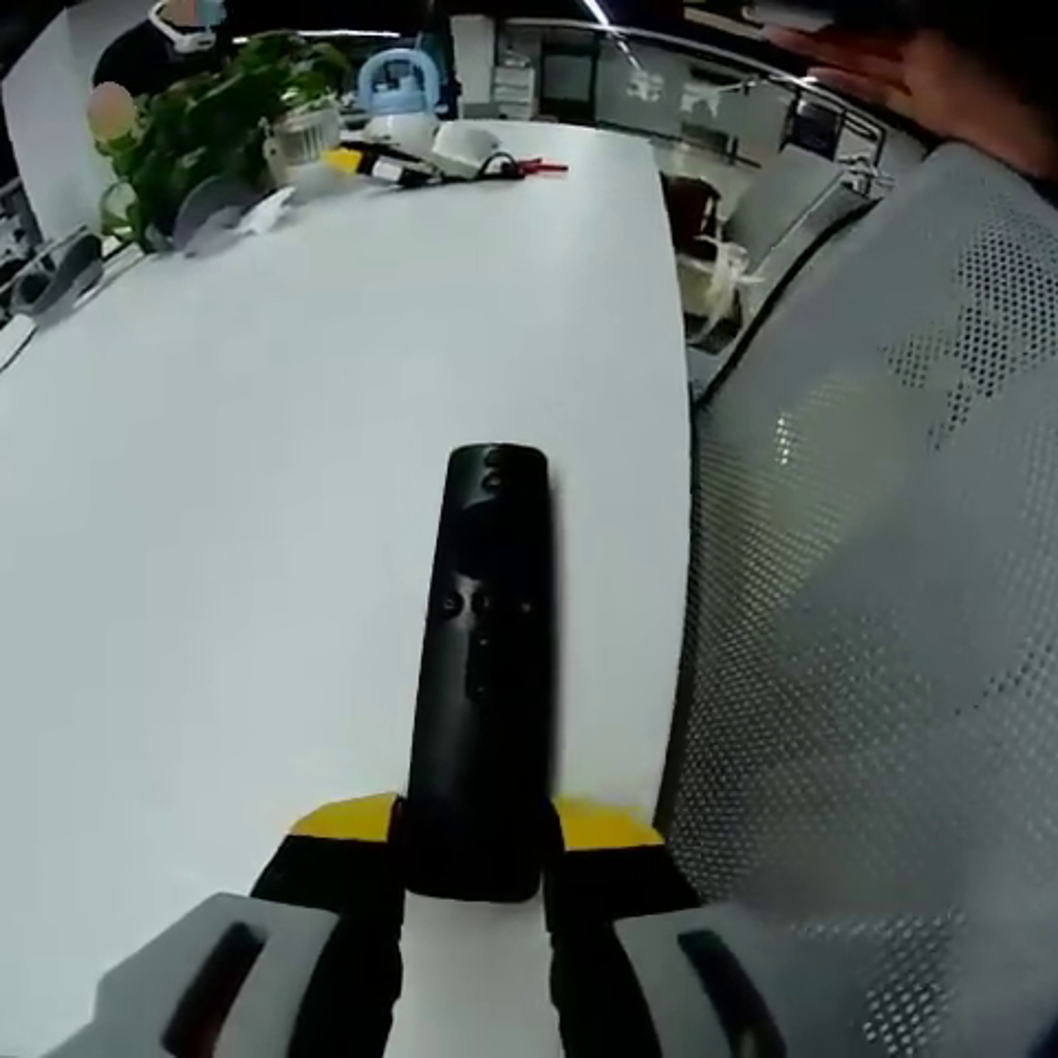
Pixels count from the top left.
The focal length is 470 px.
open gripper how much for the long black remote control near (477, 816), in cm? It's about 3.6 cm across.
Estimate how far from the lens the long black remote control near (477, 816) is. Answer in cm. Maybe 9.9 cm.
